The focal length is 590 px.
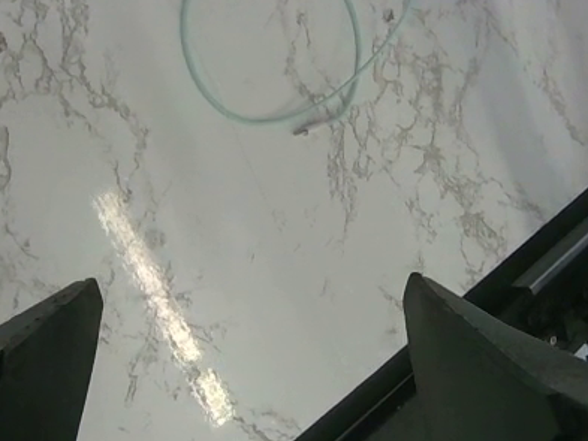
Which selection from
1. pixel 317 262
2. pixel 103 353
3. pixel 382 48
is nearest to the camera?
pixel 103 353

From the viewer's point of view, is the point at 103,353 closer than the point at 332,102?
Yes

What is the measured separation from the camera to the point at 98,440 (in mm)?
323

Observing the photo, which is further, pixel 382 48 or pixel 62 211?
pixel 382 48

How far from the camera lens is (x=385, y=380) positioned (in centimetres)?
44.3

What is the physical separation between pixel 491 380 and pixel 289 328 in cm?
30.4

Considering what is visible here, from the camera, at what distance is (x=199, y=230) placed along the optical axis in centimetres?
35.8

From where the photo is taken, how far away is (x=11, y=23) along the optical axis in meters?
0.299

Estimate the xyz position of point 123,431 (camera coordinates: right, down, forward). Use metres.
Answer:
(-0.099, 0.122, 0.331)

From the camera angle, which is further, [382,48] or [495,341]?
[382,48]

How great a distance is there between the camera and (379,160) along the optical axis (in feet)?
1.434

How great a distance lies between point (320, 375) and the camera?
16.06 inches

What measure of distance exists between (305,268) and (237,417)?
4.23 inches

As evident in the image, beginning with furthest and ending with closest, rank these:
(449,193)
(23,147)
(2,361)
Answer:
(449,193), (23,147), (2,361)

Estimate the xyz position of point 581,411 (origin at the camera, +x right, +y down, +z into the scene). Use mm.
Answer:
(34, 22, 70)

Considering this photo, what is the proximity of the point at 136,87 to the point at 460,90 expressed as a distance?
273 mm

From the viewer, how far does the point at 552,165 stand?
1.811 ft

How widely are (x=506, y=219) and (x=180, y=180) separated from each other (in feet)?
0.989

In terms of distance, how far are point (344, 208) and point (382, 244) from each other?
44 millimetres

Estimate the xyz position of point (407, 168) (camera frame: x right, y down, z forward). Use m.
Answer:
(0.086, -0.040, 0.452)

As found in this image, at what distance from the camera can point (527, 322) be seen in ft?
1.699

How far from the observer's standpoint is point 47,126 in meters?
0.309

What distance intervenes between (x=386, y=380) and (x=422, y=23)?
0.276 metres
